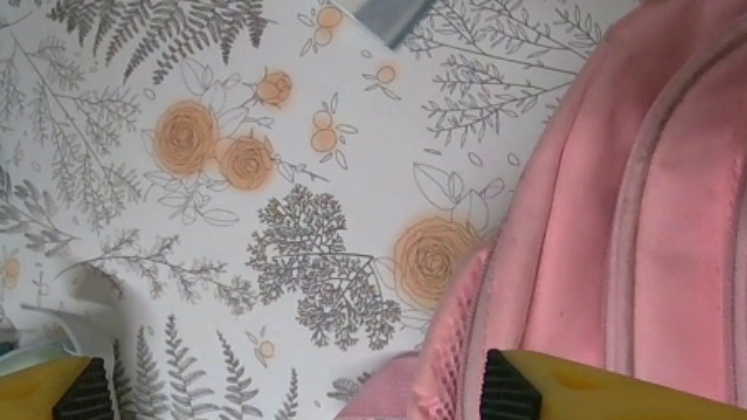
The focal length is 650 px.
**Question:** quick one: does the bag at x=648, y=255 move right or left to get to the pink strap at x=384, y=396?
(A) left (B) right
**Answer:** A

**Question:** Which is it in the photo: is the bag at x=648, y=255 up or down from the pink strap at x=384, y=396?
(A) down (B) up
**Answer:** B

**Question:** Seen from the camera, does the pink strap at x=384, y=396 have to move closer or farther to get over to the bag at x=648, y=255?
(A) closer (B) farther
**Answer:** A

